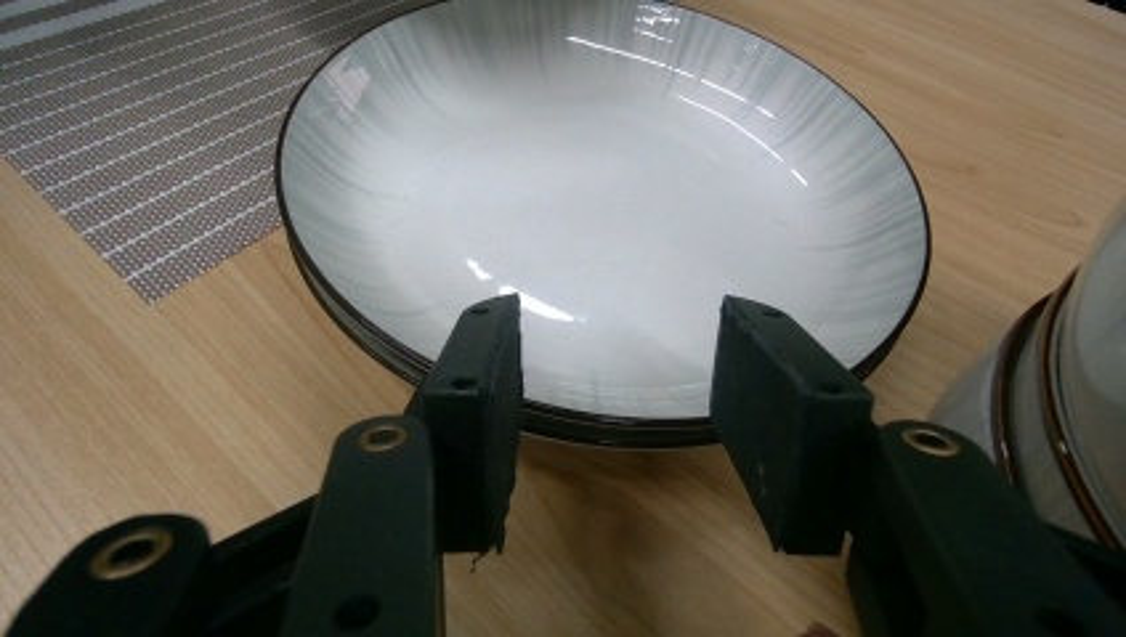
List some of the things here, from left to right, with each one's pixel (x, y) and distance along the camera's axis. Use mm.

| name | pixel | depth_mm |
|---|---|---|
| gray woven placemat | [150, 128] | 204 |
| white plate | [622, 168] | 201 |
| stacked ceramic bowl | [1047, 402] | 81 |

